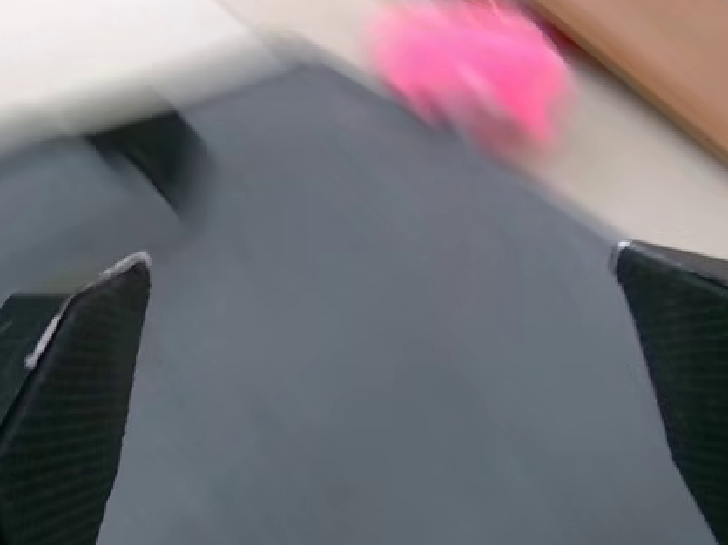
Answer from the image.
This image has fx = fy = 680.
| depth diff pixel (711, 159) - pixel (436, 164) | 8 centimetres |
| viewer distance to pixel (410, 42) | 36 centimetres |
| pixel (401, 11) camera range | 43 centimetres |
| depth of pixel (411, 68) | 35 centimetres |
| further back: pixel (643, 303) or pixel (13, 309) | pixel (643, 303) |
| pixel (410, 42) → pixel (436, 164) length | 8 centimetres |
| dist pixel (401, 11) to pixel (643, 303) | 37 centimetres |
